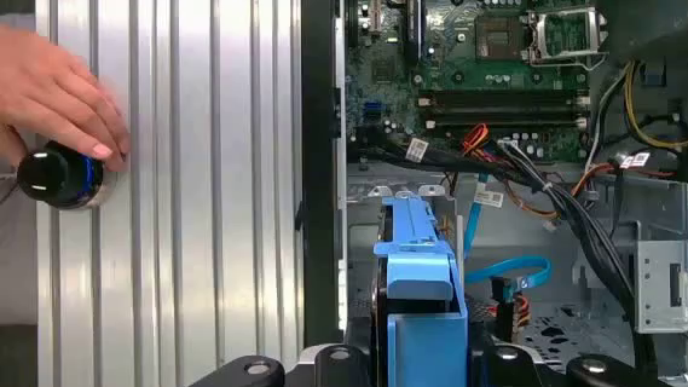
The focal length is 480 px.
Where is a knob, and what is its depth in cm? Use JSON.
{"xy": [55, 180], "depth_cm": 41.7}
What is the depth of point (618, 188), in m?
0.383
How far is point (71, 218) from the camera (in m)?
0.468
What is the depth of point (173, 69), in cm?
47.1
